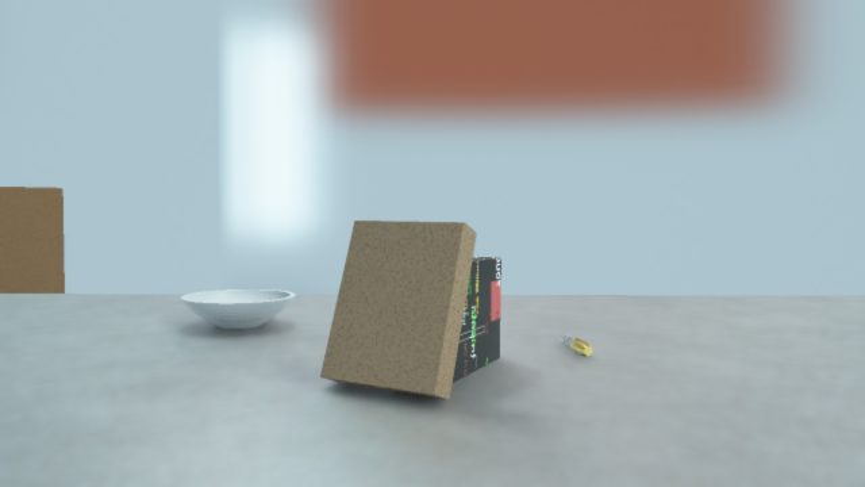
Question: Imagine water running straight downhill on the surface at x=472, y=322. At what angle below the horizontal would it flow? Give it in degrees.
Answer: about 90°

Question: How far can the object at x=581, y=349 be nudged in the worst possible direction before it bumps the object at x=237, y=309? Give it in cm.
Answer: about 24.4 centimeters

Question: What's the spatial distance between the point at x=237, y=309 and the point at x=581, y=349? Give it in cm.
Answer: about 29.0 centimeters

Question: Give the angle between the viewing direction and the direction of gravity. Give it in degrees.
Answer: about 87°

